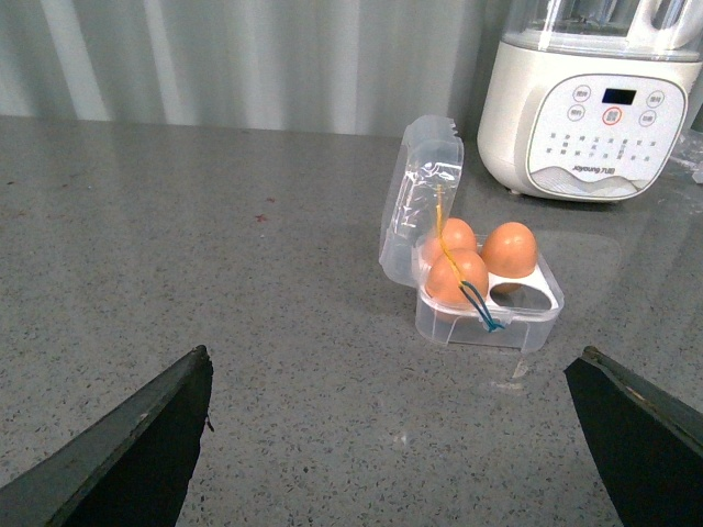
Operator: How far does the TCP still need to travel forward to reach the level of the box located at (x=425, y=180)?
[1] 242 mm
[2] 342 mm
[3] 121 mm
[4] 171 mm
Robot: 4
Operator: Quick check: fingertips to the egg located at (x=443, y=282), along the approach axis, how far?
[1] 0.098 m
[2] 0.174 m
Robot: 2
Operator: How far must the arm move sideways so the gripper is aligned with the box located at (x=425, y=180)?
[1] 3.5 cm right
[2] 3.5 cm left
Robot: 1
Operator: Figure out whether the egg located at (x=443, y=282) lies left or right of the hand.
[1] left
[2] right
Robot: 2
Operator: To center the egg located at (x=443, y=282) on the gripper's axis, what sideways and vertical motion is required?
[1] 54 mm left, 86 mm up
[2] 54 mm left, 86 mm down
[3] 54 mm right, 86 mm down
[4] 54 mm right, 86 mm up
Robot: 3
